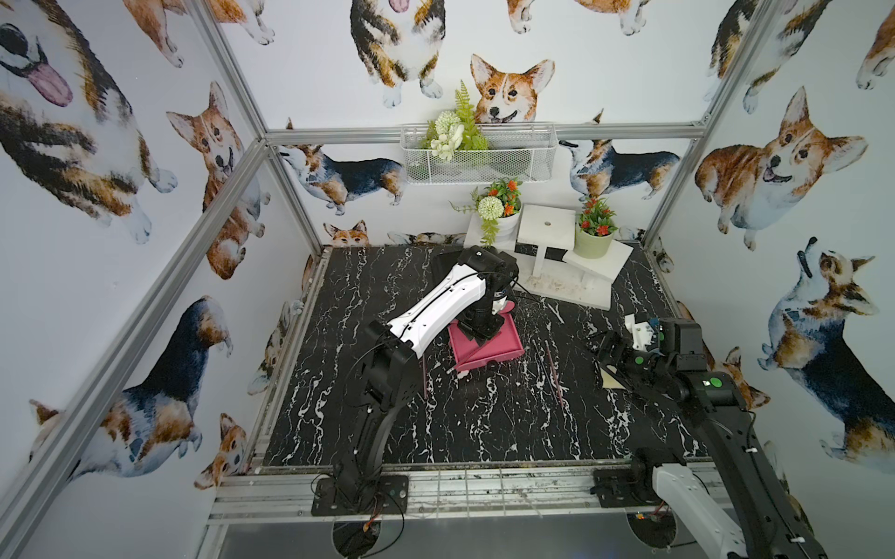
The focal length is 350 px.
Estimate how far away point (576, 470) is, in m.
0.785
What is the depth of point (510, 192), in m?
0.903
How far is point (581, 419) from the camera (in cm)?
85.9
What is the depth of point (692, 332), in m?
0.575
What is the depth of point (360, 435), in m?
0.599
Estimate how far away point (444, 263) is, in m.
0.962
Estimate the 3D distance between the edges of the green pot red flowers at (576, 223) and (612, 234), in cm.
9.6
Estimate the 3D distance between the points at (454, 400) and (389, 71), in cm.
83.1
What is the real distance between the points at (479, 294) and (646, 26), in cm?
72.7
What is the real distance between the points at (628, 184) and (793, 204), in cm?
44.2
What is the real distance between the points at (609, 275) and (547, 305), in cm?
21.3
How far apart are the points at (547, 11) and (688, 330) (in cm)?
72.3
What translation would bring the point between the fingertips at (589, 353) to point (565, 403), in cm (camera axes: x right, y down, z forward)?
-2.1, 15.2, 11.8
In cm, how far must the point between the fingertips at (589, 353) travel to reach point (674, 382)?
22.2
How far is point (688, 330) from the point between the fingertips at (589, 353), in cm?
22.9
